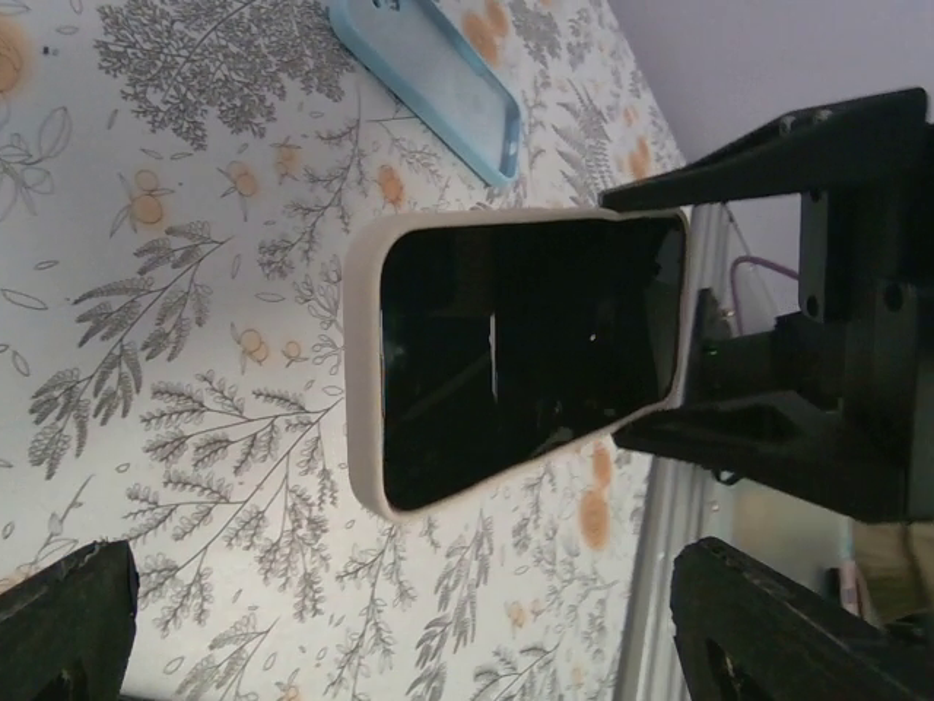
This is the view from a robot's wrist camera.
Input: What is the up/down distance the TCP must travel in the tool frame to align with the phone case at [399, 35]?
Output: Go 82 millimeters up.
Input: how much further does the gripper need to advance to be level with the phone case at [399, 35]
Output: It's 330 millimeters.
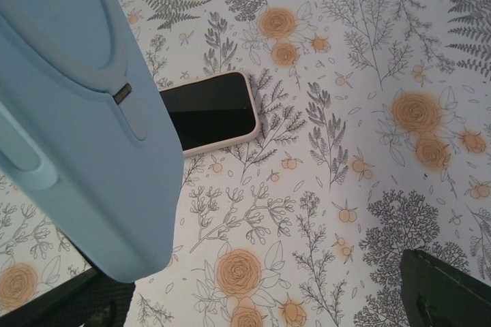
Input: What is the up/down distance the TCP must travel in the tool frame to align with the light blue case at [86, 150]?
Output: Go 47 millimeters up.
Input: how much further does the gripper need to advance to be level with the phone case at [246, 137]
Output: It's 189 millimeters.
